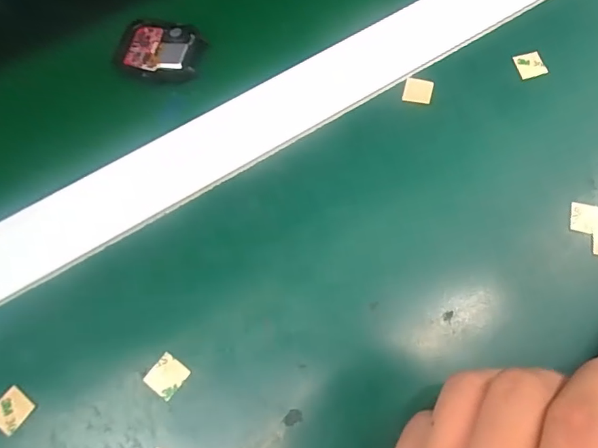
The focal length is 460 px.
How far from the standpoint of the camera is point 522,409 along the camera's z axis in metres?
0.14

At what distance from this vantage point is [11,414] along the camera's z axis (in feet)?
0.71

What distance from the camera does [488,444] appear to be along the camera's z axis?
0.14 m

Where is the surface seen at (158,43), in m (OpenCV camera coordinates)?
(-0.078, -0.104, 0.279)

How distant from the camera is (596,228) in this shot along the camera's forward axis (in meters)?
0.21

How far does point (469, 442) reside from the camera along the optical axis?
142 mm

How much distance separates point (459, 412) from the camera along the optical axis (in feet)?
0.49

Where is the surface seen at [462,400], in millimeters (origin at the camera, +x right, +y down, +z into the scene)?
(56, 60, 153)

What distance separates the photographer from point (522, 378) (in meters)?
0.14

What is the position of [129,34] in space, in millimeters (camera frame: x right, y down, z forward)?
(-95, -109, 282)

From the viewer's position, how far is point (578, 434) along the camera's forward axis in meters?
0.12

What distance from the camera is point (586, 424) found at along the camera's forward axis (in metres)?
0.12
